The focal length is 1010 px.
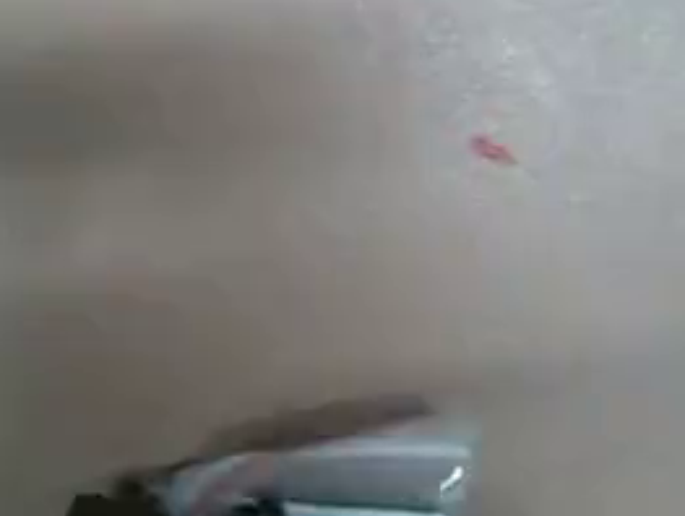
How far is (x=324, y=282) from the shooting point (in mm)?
167

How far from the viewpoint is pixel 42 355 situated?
0.539 ft

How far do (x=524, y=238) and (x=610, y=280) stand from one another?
16 mm

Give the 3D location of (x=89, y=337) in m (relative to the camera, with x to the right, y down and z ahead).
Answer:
(-0.042, 0.013, 0.165)

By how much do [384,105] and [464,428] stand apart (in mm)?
56

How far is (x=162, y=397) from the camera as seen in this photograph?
0.168 metres

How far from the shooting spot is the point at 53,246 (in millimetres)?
161

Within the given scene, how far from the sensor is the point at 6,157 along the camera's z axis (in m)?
0.158

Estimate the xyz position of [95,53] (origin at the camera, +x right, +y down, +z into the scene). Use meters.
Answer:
(-0.039, -0.033, 0.157)

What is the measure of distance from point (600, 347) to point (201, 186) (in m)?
0.071

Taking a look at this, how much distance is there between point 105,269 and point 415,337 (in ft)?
0.172

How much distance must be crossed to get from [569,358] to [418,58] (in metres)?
0.056

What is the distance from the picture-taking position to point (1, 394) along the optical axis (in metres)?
0.165

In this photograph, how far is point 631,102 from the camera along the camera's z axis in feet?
0.545

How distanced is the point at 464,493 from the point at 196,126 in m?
0.077

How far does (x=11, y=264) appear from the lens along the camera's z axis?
0.161 metres

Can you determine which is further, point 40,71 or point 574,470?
point 574,470

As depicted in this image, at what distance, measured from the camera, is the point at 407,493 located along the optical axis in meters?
0.174

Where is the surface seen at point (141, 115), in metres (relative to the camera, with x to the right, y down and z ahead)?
(-0.032, -0.023, 0.159)
